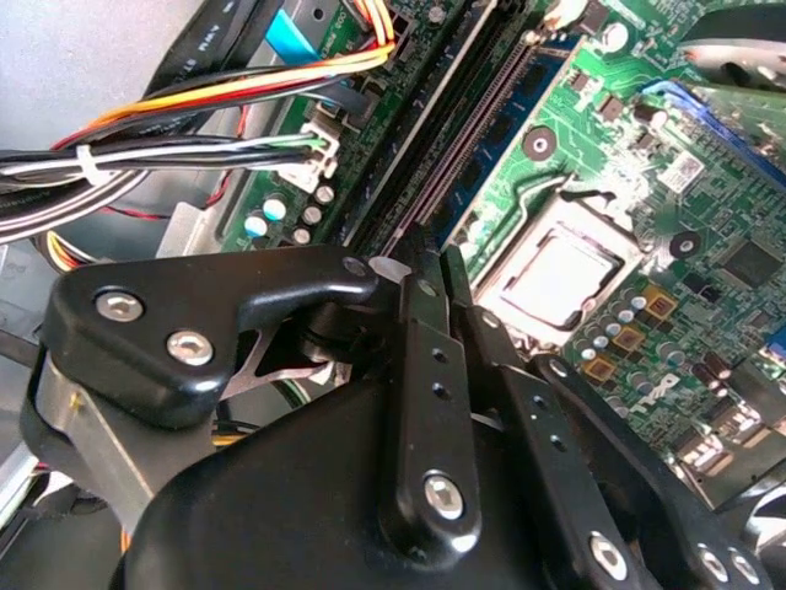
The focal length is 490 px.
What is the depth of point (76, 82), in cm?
17.0
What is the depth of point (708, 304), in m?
0.203
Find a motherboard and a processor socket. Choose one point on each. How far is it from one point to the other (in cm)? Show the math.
Motherboard: at (604, 183), depth: about 17.7 cm
Processor socket: at (558, 273), depth: about 18.9 cm
Gap across the image: about 3.5 cm
Depth gap = 18.9 - 17.7 = 1.2 cm
Distance = sqrt(gap across the image^2 + depth gap^2) = sqrt(3.5^2 + 1.2^2) = 3.7 cm
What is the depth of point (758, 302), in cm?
20.4
